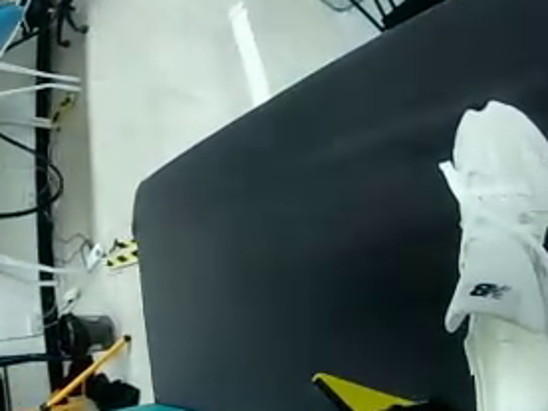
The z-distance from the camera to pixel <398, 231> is 40.7 centimetres.
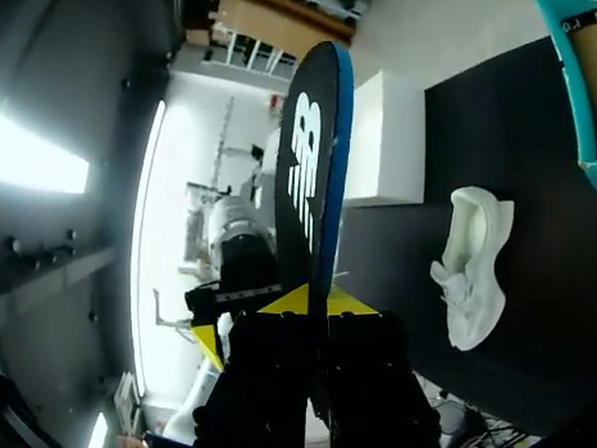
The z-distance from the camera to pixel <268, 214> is 209.9 centimetres.
